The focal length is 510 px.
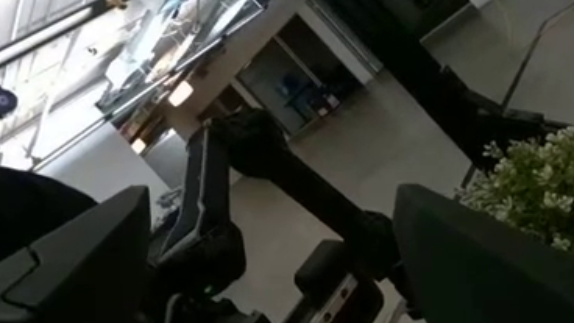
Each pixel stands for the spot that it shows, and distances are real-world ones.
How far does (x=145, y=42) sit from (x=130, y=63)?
0.272 meters

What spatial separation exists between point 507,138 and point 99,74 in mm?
5133

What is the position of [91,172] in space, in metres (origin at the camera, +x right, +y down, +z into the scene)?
(-2.073, 0.119, 5.131)

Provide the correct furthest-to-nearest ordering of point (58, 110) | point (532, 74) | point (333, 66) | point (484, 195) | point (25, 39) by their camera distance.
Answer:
point (333, 66) → point (58, 110) → point (532, 74) → point (25, 39) → point (484, 195)

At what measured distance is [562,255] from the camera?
0.078 m

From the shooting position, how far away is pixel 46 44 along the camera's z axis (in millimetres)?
2782

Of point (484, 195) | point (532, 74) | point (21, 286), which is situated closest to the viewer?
point (21, 286)

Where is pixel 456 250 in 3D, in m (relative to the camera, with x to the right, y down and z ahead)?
(0.027, 0.014, 0.087)

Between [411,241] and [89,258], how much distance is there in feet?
0.201

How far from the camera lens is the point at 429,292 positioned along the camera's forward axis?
0.318ft

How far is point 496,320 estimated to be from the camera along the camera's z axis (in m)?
0.079

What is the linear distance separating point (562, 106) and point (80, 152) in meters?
4.251

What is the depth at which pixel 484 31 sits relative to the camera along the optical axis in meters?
5.319

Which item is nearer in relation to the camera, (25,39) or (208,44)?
(25,39)

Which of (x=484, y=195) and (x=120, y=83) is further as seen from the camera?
(x=120, y=83)

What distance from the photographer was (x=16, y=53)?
259.2 centimetres

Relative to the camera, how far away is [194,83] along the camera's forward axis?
5.386 metres

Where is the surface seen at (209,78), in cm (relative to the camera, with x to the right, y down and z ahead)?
(-85.6, -90.6, 541.3)

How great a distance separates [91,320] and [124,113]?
17.908 ft

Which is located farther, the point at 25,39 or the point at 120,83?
the point at 120,83

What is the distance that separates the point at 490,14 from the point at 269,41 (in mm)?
2253

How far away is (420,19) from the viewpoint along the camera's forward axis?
545.6cm

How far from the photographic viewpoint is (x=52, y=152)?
196.90 inches
